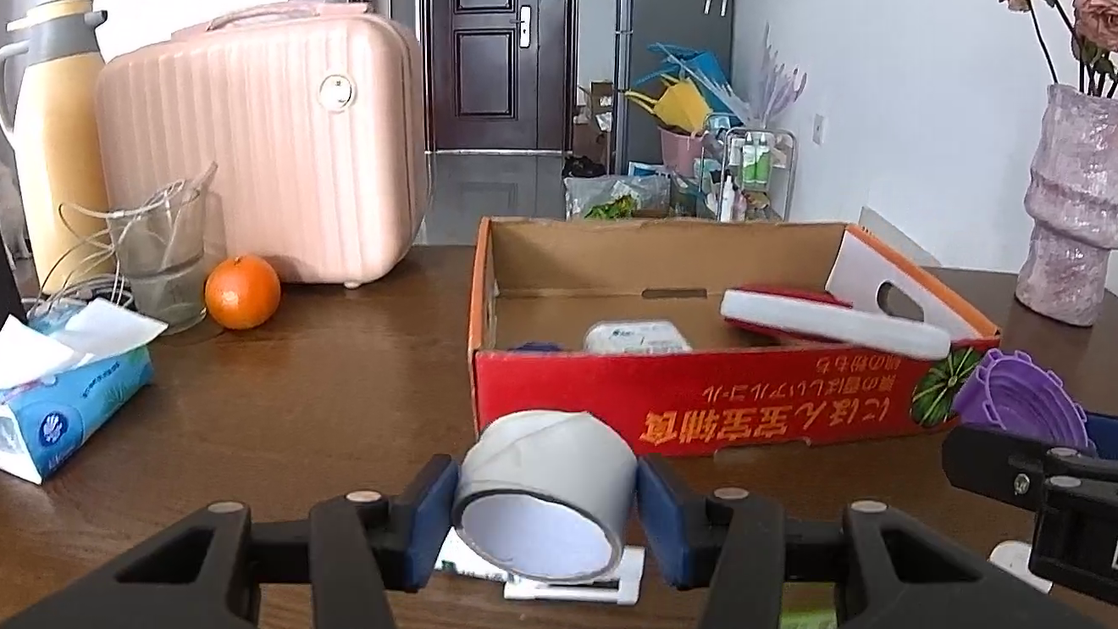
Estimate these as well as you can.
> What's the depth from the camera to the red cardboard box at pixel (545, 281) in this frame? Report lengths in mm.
534 mm from the camera.
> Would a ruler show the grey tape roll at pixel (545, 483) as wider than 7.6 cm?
no
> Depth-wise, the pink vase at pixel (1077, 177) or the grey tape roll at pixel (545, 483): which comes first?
It looks like the grey tape roll is nearer.
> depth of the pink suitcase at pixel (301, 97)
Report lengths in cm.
Maybe 46.2 cm.
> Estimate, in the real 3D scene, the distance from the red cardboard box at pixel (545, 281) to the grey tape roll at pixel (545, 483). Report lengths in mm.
approx 407 mm
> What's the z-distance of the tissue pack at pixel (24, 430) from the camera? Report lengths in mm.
Close to 269 mm.
